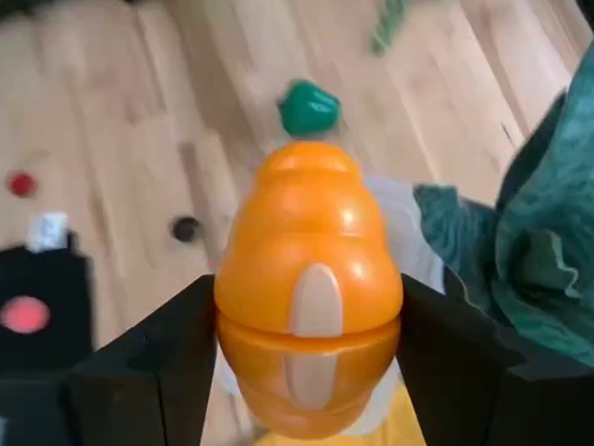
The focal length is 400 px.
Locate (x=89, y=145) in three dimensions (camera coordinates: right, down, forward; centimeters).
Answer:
(-21.7, -8.1, 40.3)

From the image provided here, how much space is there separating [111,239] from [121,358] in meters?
0.356

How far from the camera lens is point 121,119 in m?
0.406

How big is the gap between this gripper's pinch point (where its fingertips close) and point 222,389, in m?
0.282

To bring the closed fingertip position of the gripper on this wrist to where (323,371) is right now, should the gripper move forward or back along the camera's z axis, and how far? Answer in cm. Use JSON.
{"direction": "back", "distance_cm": 2.8}

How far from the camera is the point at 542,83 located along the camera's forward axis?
1.244 feet

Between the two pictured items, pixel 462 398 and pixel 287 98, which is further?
pixel 287 98

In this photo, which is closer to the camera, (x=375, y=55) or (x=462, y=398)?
(x=462, y=398)

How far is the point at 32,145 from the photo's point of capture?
408 mm

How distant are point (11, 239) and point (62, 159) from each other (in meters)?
0.097

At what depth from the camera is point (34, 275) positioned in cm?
36.9

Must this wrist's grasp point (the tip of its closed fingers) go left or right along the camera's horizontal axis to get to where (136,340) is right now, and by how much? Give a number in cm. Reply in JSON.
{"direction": "left", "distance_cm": 3.1}

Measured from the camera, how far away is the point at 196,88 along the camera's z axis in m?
0.405

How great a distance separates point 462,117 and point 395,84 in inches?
2.69

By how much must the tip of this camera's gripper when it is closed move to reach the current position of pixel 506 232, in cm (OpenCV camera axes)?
(10.4, -1.4, 10.3)

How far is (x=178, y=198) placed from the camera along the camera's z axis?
38.5cm

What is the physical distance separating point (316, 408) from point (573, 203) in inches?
7.21

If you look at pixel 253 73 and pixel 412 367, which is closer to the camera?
pixel 412 367

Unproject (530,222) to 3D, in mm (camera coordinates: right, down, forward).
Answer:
(117, 0, 209)

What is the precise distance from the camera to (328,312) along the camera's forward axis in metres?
0.080

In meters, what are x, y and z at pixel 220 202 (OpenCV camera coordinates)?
(-0.073, -0.020, 0.381)

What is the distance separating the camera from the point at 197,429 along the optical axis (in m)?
0.083

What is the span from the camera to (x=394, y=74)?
0.392m

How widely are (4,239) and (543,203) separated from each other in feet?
1.513

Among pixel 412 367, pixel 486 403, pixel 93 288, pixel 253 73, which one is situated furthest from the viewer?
pixel 253 73

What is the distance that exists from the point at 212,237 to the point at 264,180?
28.8 centimetres

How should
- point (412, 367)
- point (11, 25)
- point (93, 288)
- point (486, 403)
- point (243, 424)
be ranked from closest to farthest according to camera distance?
point (486, 403) < point (412, 367) < point (243, 424) < point (93, 288) < point (11, 25)
